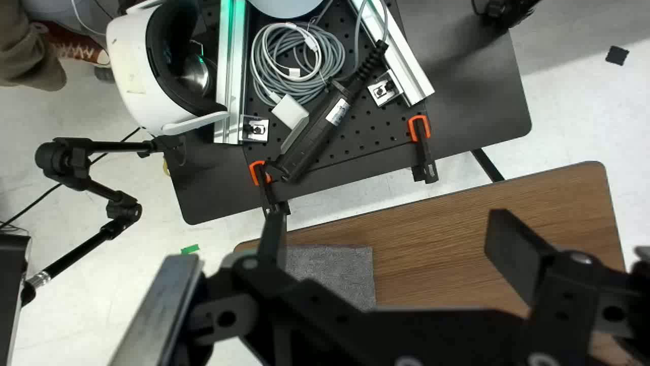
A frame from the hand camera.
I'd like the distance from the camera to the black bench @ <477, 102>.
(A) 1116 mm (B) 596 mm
(B)
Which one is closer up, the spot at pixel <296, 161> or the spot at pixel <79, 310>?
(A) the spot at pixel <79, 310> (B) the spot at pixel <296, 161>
(B)
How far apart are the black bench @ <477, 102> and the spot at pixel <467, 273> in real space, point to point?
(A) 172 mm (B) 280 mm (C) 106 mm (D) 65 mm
(B)
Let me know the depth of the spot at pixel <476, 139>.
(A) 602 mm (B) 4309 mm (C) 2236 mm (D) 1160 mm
(A)
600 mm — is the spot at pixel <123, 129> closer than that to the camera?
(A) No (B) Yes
(A)
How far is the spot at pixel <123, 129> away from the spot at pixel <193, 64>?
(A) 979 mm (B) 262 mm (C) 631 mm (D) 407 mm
(A)
